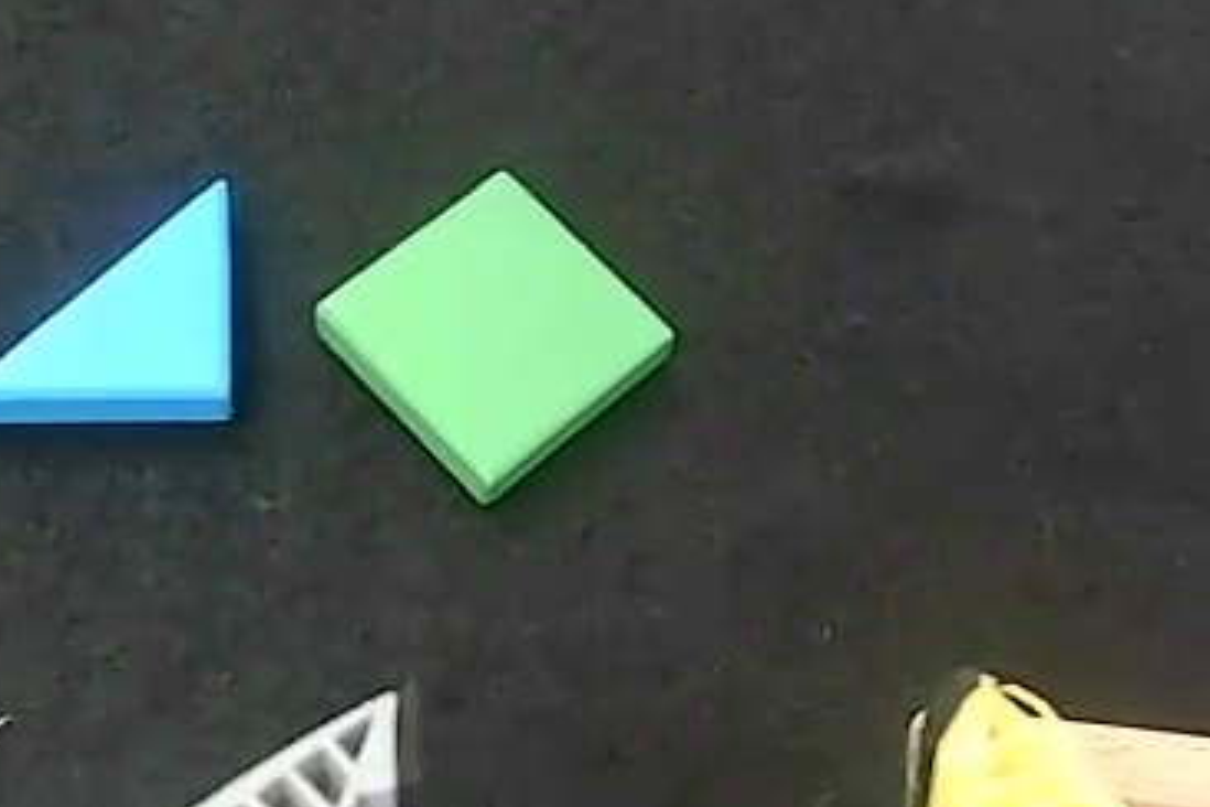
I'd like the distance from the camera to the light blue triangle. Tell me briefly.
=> 7.6 in from the camera.
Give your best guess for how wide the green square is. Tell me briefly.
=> Close to 1.4 in.
